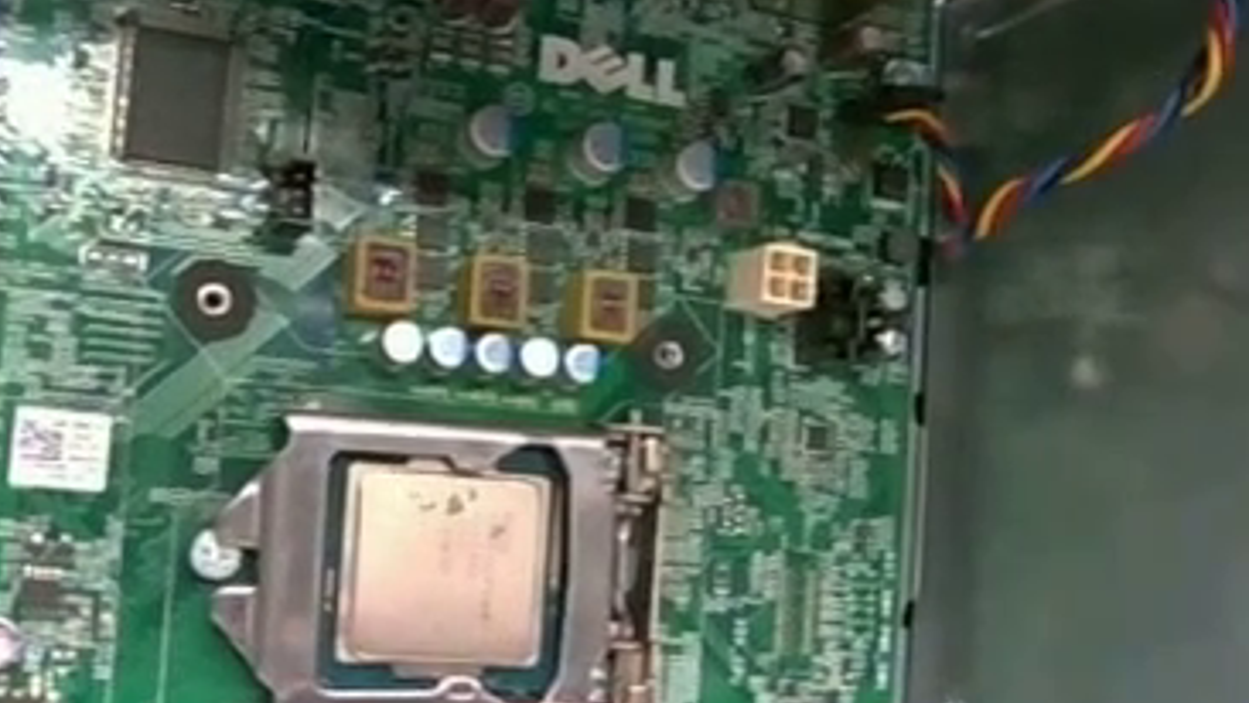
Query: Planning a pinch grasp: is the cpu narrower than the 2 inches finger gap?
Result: Yes.
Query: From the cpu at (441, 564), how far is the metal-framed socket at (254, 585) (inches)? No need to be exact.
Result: Going straight from the cpu to the metal-framed socket covers 1 inch.
